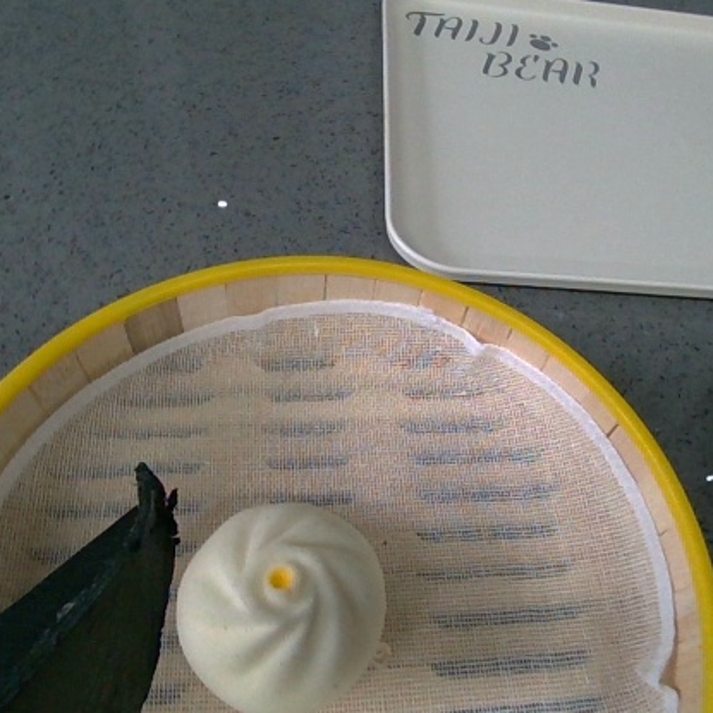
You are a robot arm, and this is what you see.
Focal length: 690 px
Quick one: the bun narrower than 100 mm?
yes
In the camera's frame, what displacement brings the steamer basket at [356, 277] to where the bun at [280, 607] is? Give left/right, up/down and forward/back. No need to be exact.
left 16 mm, then down 92 mm, then back 70 mm
